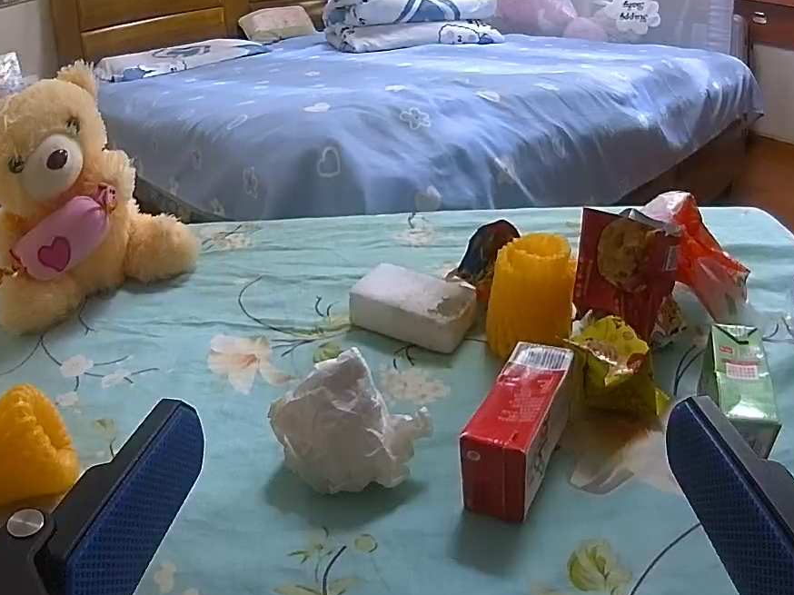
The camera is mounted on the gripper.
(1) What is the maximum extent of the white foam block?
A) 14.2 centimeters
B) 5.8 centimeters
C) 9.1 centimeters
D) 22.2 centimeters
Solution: C)
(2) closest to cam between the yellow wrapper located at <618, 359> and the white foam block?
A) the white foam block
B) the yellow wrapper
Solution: B)
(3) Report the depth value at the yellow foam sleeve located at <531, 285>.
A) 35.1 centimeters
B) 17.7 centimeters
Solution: A)
